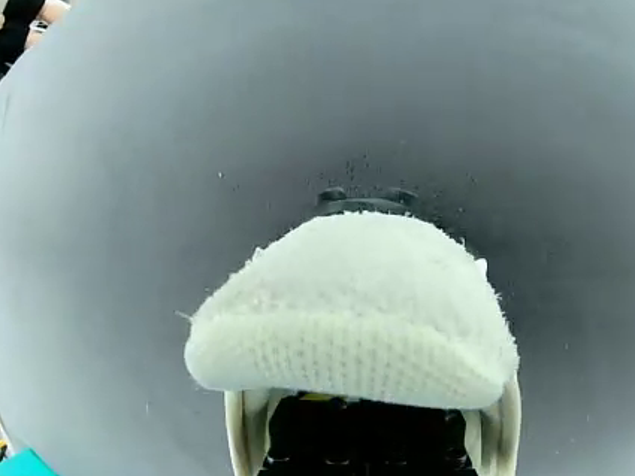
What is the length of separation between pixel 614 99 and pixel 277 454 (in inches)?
9.27

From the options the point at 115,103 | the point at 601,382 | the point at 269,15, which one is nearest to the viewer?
the point at 601,382

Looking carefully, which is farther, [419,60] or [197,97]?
[197,97]

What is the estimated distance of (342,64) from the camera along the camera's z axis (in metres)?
0.148

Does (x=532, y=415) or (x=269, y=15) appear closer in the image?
(x=532, y=415)

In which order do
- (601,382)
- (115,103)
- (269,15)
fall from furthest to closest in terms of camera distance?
(115,103)
(269,15)
(601,382)

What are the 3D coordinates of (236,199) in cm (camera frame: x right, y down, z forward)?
(-4.2, -2.0, 15.9)

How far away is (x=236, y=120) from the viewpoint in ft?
0.528

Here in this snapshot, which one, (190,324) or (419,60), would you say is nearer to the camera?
(419,60)

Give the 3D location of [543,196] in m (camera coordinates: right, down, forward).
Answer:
(0.108, -0.021, 0.123)

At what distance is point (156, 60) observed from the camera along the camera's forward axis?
181 millimetres

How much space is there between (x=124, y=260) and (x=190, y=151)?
8.3 cm

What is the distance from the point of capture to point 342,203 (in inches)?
5.71

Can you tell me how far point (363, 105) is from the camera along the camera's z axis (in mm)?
145

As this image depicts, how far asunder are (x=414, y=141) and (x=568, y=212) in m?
0.087

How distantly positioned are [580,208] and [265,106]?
0.173 m

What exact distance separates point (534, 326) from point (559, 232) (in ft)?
0.160

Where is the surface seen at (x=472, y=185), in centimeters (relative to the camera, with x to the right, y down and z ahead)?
(7.1, -2.5, 13.2)

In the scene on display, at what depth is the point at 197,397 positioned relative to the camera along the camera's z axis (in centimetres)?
16.4

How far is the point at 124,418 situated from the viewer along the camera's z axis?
0.183 m

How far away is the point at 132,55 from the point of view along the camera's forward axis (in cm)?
18.9

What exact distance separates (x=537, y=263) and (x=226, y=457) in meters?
0.212

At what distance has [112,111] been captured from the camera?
0.189 metres
